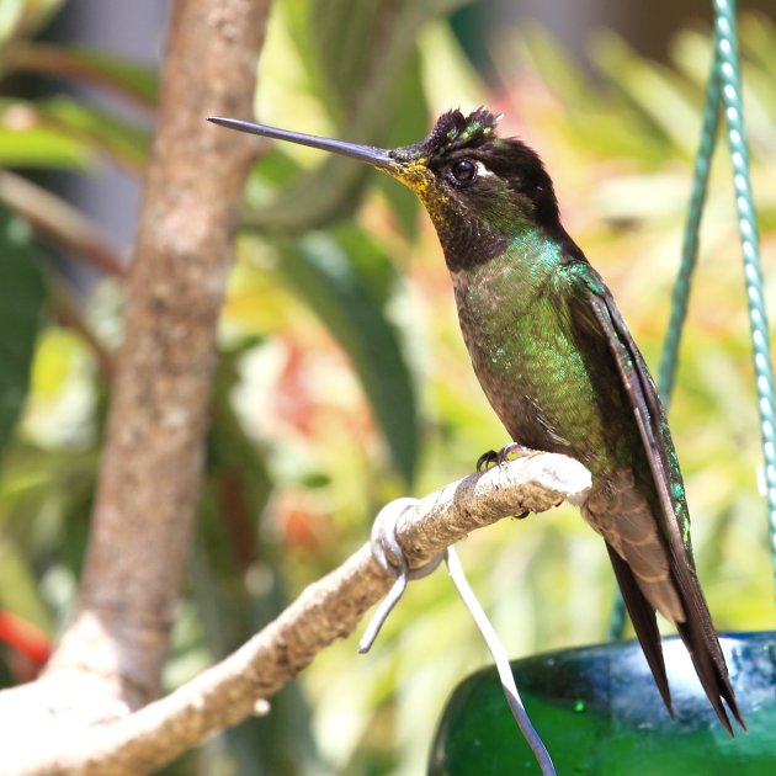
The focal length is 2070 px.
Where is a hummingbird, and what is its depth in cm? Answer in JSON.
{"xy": [558, 363], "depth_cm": 35.1}
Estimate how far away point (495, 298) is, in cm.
35.7
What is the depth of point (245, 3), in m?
0.399
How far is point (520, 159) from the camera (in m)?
0.359
